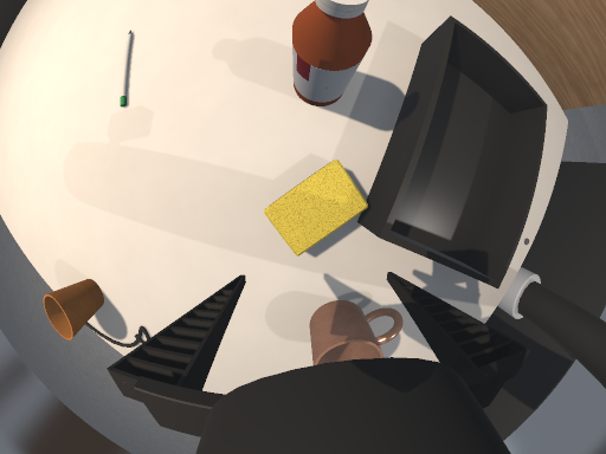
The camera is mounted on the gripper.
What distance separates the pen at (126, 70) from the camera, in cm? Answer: It's 20.3 cm away.
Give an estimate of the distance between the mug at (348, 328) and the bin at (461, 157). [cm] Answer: Just about 24.4 cm.
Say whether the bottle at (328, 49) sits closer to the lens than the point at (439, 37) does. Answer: yes
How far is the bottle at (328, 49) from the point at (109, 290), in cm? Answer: Best guess: 40.6 cm.
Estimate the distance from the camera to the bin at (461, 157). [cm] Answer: It's 24.4 cm away.
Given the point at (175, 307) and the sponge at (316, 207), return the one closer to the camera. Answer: The sponge at (316, 207) is nearer.
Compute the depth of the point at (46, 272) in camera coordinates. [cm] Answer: It's about 26.3 cm away.
